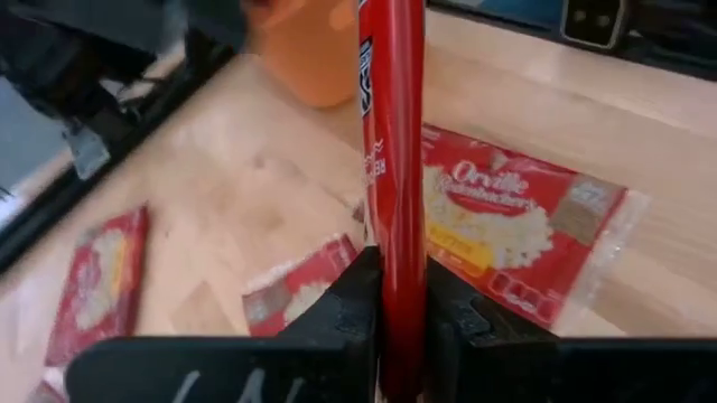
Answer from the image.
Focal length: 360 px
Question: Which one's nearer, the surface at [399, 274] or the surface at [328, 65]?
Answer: the surface at [399, 274]

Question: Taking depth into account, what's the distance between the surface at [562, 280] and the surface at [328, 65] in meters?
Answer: about 0.261m

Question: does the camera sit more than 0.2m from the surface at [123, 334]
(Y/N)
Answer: Y

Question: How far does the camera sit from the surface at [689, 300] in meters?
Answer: about 0.197m

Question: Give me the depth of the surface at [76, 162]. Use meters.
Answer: about 0.508m

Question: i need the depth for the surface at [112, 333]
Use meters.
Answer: about 0.339m

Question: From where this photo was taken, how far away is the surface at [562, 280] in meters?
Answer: about 0.218m

